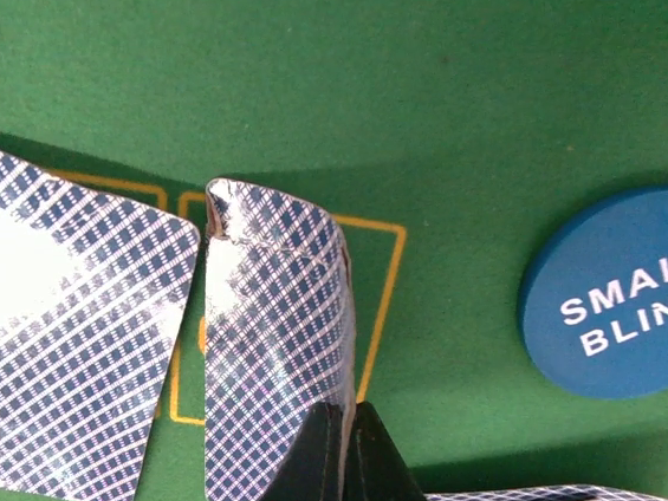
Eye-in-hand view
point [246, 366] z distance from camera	9.4 centimetres
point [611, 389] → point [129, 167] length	11.1 centimetres
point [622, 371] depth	9.9 centimetres
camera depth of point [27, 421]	10.1 centimetres
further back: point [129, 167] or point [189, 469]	Point [189, 469]
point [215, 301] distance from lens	8.8 centimetres
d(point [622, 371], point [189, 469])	10.3 centimetres
